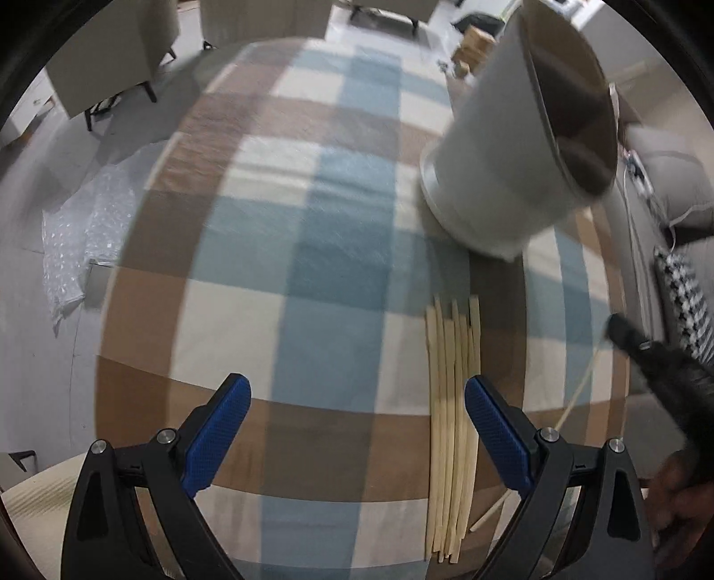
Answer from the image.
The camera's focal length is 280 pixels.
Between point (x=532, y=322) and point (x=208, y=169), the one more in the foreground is point (x=208, y=169).
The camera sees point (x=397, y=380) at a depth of 165 mm.
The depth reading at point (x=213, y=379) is 140 mm.
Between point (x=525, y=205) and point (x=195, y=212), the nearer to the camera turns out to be point (x=525, y=205).
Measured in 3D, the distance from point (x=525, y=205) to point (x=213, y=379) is 206 mm.
